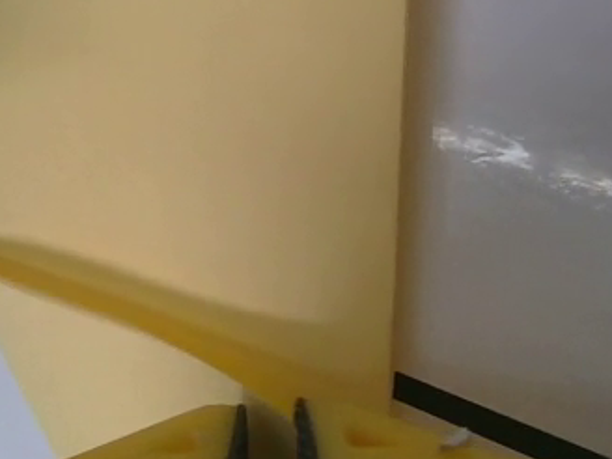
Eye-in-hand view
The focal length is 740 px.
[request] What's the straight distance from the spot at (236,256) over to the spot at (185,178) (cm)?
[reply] 1.5
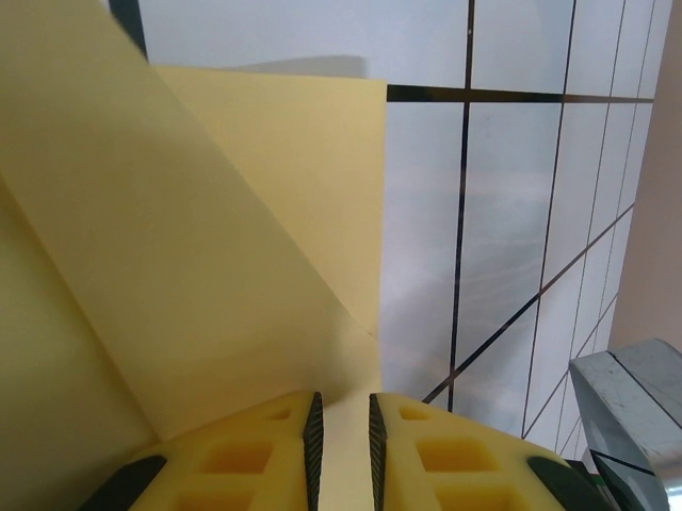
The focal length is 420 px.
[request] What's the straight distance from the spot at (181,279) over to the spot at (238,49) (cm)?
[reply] 3.9
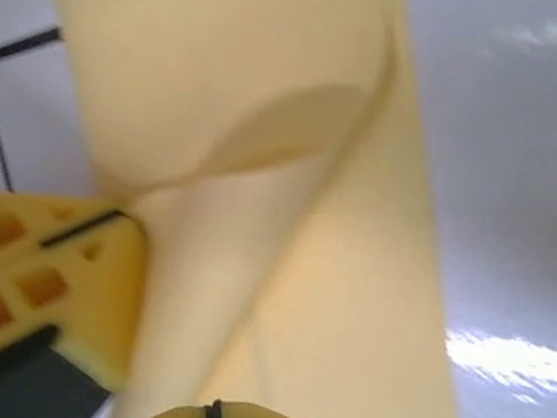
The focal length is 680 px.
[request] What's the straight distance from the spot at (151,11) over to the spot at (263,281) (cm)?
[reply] 6.3
